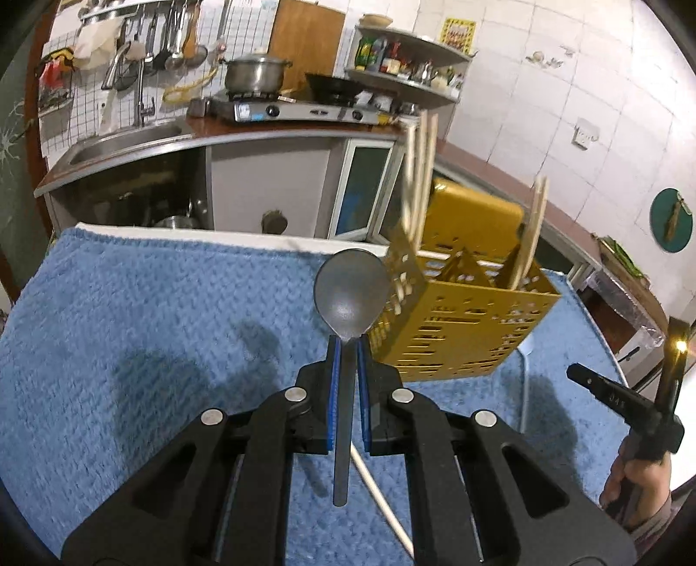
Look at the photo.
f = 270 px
Which of these is closer to the viewer: the spot at pixel (227, 382) or the spot at pixel (239, 191)?
Answer:
The spot at pixel (227, 382).
Tell me how far into the scene the spot at pixel (318, 234) sits, measured from the camera. (in inches)
Answer:
53.7 inches.
What is the depth value of the spot at pixel (239, 399)? (in inches)
Answer:
7.4 inches.
Check which of the spot at pixel (362, 203) and the spot at pixel (389, 325) is farther from the camera.
Answer:
The spot at pixel (362, 203).
